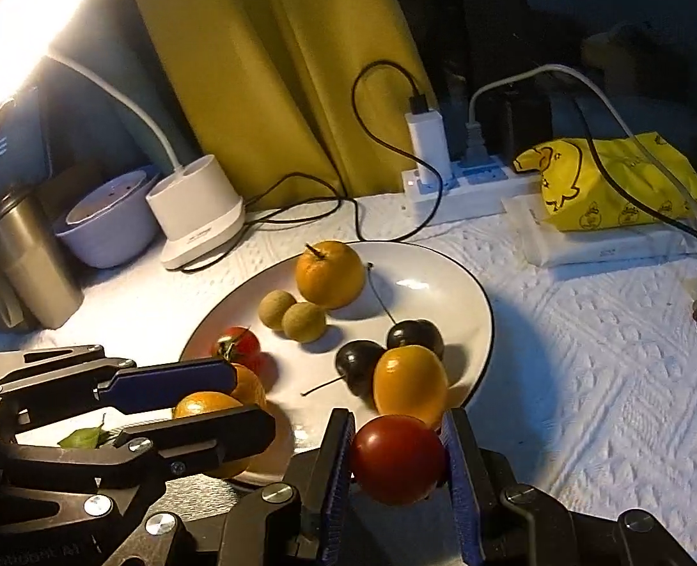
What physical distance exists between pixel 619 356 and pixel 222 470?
0.635 ft

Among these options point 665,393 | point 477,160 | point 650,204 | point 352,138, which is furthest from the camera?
point 352,138

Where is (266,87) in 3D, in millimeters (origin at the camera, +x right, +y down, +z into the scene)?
(-79, -179, 327)

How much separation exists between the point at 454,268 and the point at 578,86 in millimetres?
235

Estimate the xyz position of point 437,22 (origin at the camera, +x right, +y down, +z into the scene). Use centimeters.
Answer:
(7.7, -25.8, 32.0)

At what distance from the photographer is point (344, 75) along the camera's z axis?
0.32 meters

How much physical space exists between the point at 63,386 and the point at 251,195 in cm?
33.7

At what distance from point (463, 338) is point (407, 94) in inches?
8.77

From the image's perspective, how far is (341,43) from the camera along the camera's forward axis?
29.2 cm

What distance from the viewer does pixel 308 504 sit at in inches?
2.90

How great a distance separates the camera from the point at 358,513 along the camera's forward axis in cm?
14.5

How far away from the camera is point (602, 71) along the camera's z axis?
1.141 feet

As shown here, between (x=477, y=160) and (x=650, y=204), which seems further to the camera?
(x=477, y=160)

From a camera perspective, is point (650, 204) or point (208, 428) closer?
point (208, 428)

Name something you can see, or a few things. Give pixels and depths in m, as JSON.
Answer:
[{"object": "white plate", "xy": [466, 286], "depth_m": 0.206}, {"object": "red tomato", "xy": [398, 462], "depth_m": 0.096}, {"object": "yellow snack bag", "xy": [586, 193], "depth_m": 0.203}, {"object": "oval fruit", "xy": [408, 383], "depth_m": 0.151}]

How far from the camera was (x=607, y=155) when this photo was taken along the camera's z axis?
0.21 metres

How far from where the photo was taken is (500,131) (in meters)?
0.29

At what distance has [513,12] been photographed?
0.28 meters
